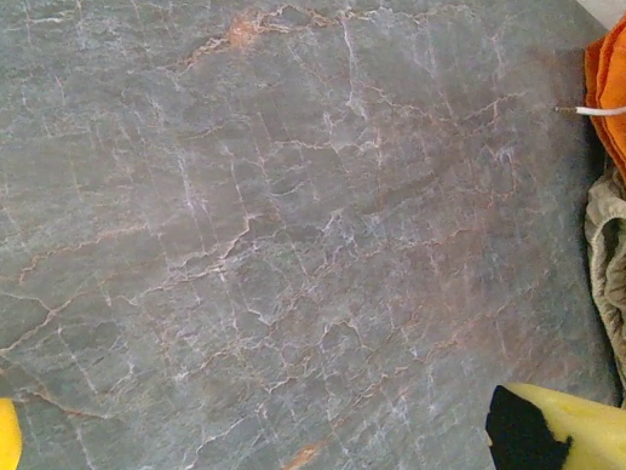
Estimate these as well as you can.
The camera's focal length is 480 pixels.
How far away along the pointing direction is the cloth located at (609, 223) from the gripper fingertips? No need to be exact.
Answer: 0.26 meters.
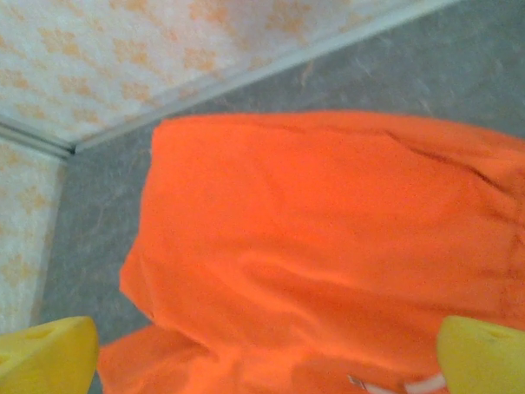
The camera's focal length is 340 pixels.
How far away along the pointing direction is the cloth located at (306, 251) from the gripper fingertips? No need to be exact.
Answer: 0.21 meters.
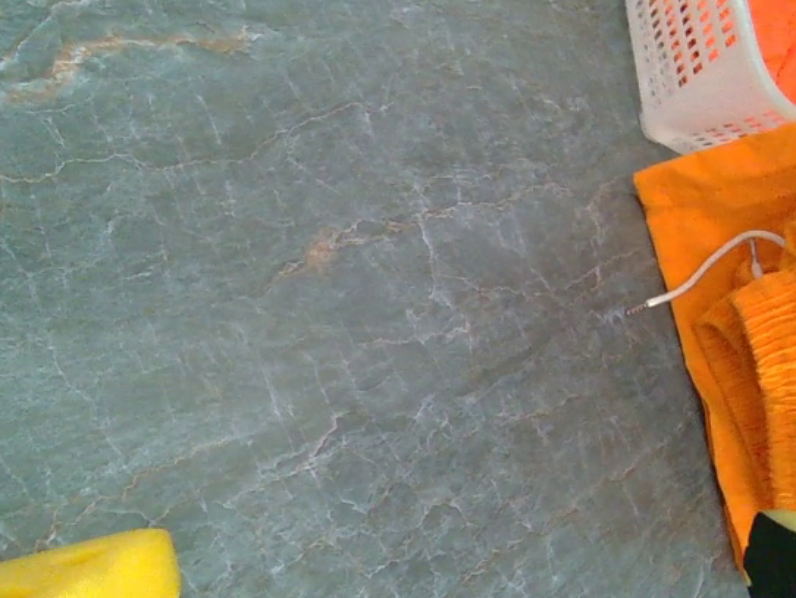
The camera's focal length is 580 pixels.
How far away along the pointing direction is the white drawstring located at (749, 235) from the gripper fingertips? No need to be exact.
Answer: 0.31 meters.
